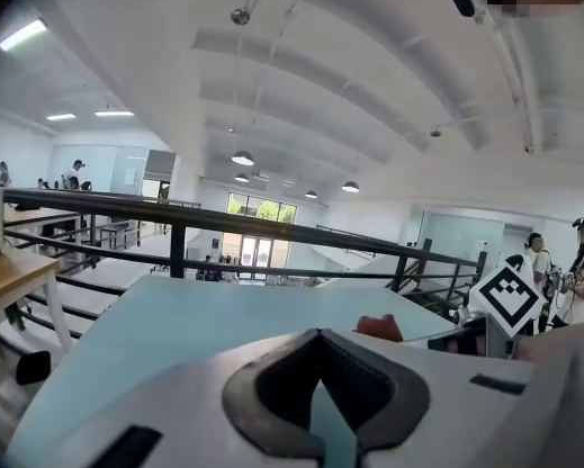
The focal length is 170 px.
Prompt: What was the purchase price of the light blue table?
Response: The price of the table cannot be determined from the photo.

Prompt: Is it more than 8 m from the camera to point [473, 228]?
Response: no

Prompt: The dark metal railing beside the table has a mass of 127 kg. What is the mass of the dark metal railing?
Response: 127 kg.

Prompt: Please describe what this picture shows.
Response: The picture shows a wide-angle view from a gripper over a light blue table beside a dark metal railing, in a bright white hall with hanging lamps, a distant set of windows and several people in the background.

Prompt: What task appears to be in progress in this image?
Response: A gripper appears to be held over a light blue table, possibly for a manipulation demonstration, although the exact task is unclear.

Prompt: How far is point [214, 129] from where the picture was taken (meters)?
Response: 4.83

